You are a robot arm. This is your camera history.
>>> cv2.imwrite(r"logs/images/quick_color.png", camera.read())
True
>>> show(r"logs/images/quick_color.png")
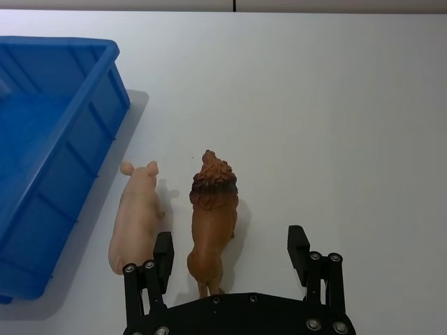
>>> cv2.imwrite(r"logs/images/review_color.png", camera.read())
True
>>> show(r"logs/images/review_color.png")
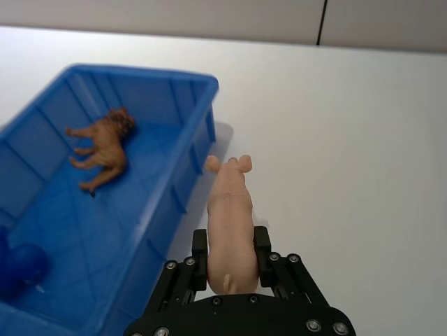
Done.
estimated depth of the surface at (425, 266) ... 214 millimetres.
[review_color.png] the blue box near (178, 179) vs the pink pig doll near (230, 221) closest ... The pink pig doll.
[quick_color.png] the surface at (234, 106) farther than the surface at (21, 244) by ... 131 millimetres.
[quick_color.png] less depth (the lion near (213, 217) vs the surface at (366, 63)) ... The lion near (213, 217).
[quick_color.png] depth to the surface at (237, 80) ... 335 millimetres.
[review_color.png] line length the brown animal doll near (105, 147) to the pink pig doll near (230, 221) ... 184 millimetres.
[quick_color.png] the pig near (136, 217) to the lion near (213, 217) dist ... 52 millimetres.
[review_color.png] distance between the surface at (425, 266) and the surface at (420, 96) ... 215 millimetres.
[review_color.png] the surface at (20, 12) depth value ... 511 millimetres.
